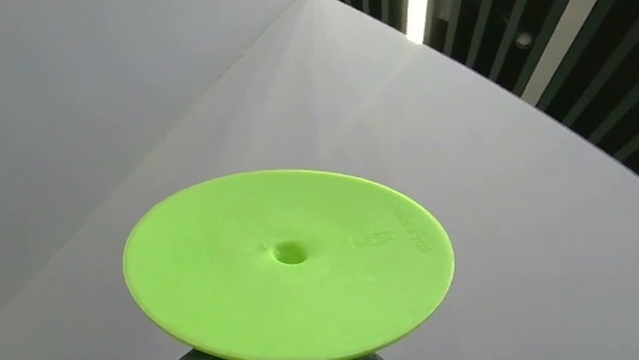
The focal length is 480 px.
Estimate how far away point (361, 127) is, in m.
0.695
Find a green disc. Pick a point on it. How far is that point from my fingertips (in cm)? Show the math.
Where the fingertips would meet: at (289, 301), depth ≈ 14.9 cm
Green disc: at (270, 268), depth ≈ 10.3 cm
Forward = object depth − fingertip depth = 10.3 − 14.9 = -4.6 cm
Right of the fingertips ≈ -0.3 cm
Down from the fingertips ≈ -1.3 cm
Straight-line distance = √(forward² + right² + down²) = √((-4.6)² + (-0.3)² + (-1.3)²) = 4.8 cm
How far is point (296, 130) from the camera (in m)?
0.722
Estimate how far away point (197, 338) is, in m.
0.085
